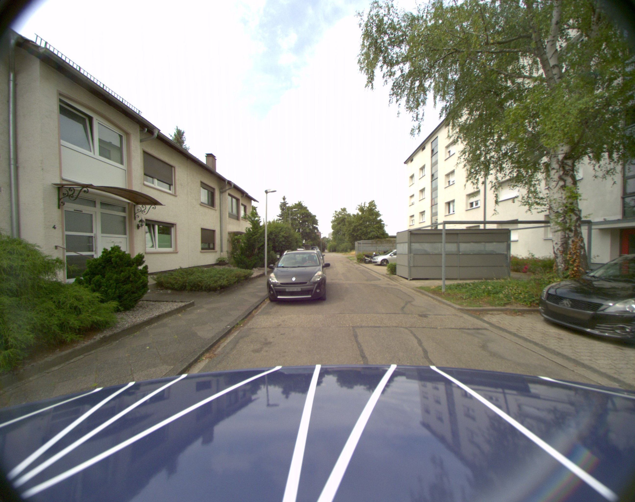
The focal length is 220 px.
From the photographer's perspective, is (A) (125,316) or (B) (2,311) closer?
(B) (2,311)

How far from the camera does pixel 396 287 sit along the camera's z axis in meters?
9.75

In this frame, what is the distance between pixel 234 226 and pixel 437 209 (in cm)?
2191

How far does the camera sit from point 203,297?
6.72m

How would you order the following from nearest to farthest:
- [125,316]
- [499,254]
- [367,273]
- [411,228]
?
[125,316]
[499,254]
[367,273]
[411,228]

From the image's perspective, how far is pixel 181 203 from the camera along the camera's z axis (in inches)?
436

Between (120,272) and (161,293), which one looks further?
(161,293)

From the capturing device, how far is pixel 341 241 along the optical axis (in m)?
50.6

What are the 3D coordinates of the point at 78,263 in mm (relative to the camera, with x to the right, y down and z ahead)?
(-5672, 231, 5261)

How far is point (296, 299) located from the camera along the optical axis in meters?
6.03

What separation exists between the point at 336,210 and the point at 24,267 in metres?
57.9

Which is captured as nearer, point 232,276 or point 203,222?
point 232,276

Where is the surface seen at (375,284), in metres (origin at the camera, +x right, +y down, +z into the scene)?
(2.62, 1.45, 10.37)

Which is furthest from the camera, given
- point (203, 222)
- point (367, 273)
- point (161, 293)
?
point (367, 273)

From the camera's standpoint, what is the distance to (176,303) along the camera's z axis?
251 inches

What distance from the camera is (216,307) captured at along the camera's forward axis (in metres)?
6.11

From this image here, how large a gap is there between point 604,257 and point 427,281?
748cm

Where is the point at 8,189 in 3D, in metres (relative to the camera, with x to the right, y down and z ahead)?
(-7.08, -1.45, 5.08)

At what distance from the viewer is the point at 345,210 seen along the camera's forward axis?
190ft

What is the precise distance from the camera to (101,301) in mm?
4017

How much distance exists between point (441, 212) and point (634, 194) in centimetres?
1382

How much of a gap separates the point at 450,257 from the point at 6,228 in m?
13.9

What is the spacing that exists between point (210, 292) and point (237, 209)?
492 inches
